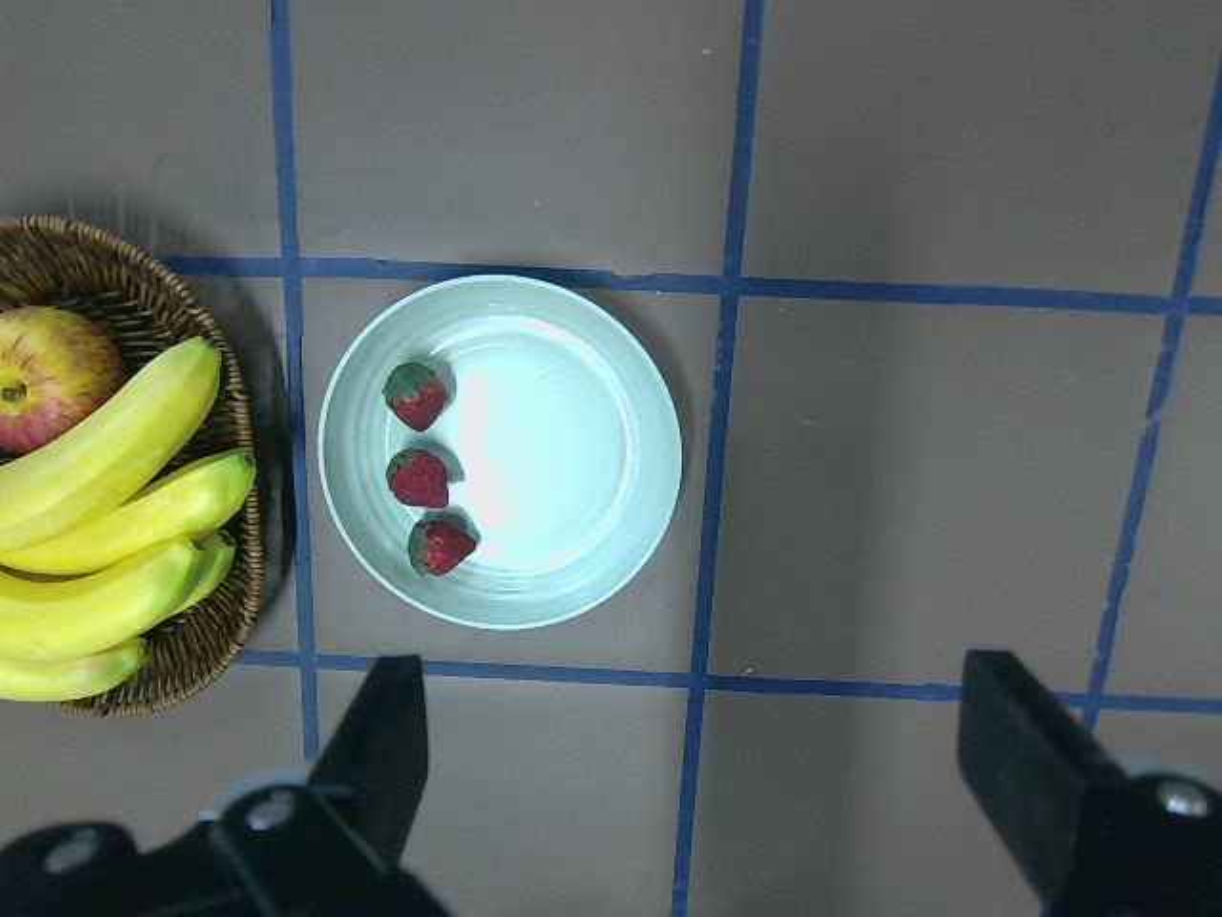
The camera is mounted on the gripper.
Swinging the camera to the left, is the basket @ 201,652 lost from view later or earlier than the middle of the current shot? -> later
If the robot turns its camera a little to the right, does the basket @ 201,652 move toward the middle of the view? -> no
